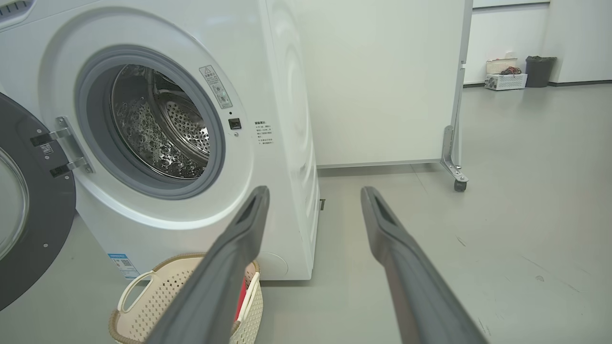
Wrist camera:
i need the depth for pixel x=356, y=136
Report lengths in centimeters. 104.5 centimeters
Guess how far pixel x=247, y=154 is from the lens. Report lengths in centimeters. 47.1 centimeters
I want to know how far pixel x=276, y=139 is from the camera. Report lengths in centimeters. 43.8 centimeters
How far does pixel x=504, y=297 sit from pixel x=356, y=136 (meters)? 0.752 meters
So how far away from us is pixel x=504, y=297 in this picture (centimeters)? 54.5 centimeters
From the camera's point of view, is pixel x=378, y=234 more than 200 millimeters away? no
